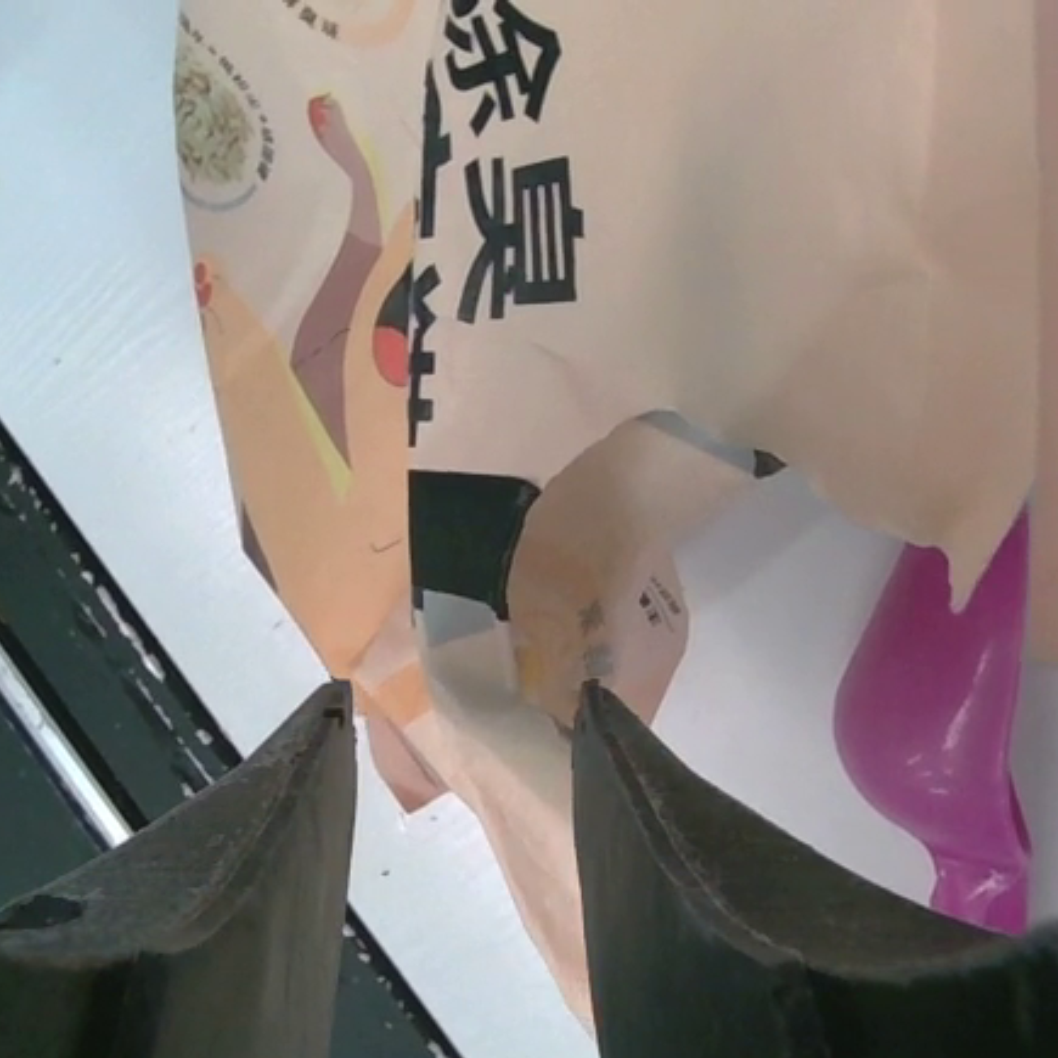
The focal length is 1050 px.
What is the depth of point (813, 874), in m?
0.08
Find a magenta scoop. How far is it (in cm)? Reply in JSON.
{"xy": [927, 687], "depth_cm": 25.4}
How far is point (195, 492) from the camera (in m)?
0.35
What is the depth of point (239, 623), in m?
0.35
